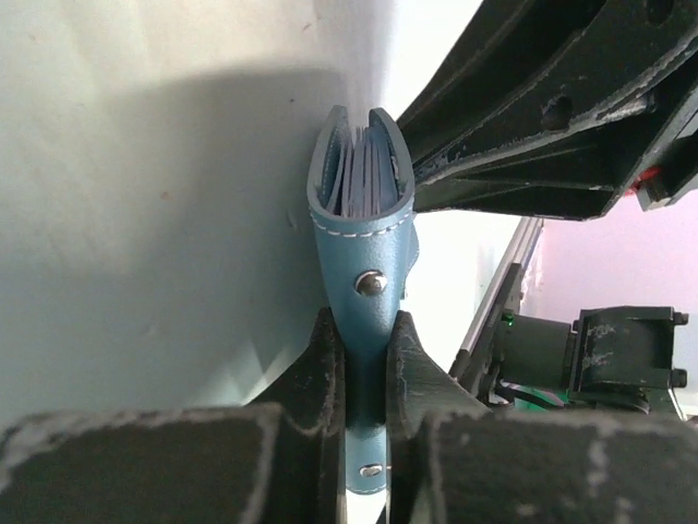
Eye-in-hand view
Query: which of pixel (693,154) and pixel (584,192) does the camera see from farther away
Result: That's pixel (584,192).
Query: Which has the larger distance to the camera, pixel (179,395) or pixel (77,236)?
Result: Pixel (179,395).
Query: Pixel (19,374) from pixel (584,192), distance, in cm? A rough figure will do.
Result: Somewhere around 16 centimeters.
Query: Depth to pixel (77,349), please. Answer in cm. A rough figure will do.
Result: 9 centimeters from the camera.
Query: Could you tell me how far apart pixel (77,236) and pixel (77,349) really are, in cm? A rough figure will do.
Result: roughly 2 centimeters
